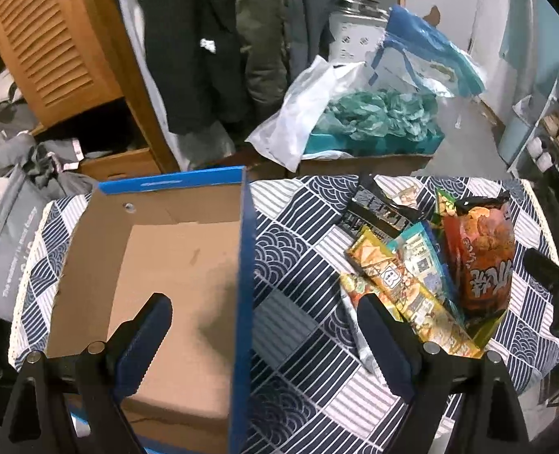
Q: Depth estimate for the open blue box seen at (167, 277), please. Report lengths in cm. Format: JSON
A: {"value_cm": 33.0}
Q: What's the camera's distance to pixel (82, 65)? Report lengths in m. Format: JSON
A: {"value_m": 0.397}
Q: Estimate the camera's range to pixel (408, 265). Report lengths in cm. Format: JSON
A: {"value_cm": 28.1}
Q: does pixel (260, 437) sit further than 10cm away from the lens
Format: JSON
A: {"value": true}
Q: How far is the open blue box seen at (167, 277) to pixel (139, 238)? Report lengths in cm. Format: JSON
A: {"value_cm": 9.4}
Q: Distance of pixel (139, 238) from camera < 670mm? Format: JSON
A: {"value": true}
